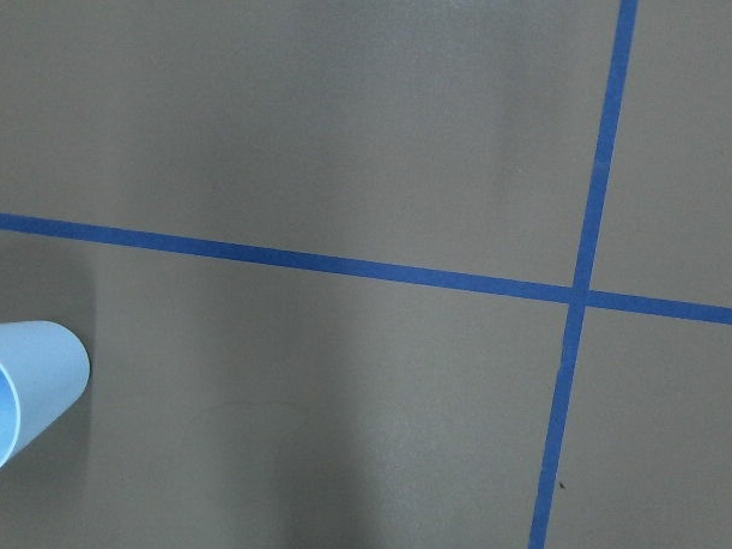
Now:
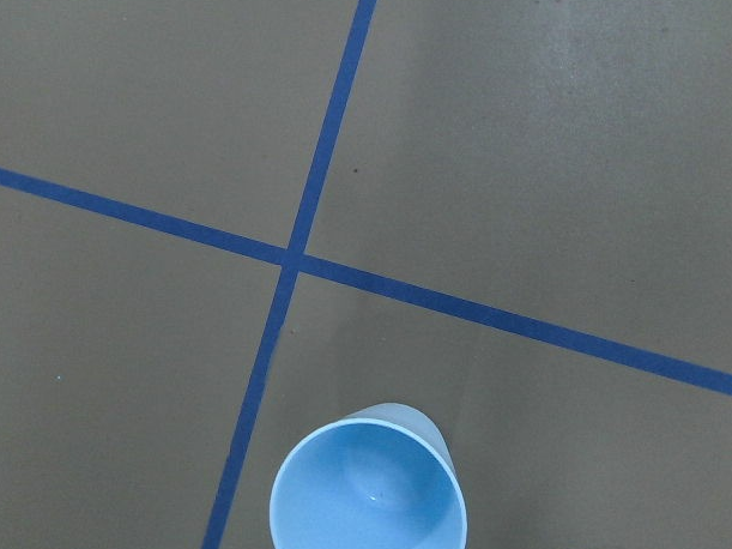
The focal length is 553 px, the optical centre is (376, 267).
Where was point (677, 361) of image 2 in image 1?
[256, 248]
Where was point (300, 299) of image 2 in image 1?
out of view
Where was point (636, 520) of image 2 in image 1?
[245, 378]
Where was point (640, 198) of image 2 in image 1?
[206, 116]
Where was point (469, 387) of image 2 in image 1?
[98, 297]
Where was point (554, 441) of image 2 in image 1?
[173, 329]
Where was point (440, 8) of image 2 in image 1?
out of view
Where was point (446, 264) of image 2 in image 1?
[60, 195]
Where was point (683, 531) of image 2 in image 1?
[280, 380]
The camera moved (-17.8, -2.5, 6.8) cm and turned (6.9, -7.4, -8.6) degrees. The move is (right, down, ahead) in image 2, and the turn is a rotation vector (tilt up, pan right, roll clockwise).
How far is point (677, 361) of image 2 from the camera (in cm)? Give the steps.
Same point in image 1: (256, 248)
Lens distortion: small
Without the rotation = (256, 248) rotated by (-6.9, 7.4, 8.6) degrees = (328, 302)
Shift in x = 328 − 677 = -349 px
Pixels from centre = 328 − 376 = -48 px
Depth = (focal length × move right − pixels from centre × move ahead) / shift = (553 × (-17.8) − (-48) × 6.8) / (-349) = (-9843.4 − (-326.4)) / (-349) = -9517 / (-349) = 27.3 cm
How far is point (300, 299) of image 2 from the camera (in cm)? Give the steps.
Same point in image 1: out of view, so can't triangulate
Estimated depth ≈ 30.4 cm
